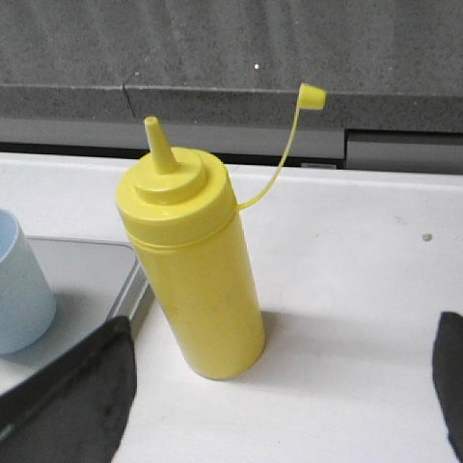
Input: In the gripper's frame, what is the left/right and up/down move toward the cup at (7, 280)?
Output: 17.0 centimetres left / 6.4 centimetres down
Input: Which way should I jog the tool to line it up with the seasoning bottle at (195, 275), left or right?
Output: left
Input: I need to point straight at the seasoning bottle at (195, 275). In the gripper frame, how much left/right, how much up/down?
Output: 5.1 centimetres left / 4.6 centimetres down
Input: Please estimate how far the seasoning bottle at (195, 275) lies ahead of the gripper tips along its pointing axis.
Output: approximately 13.0 centimetres
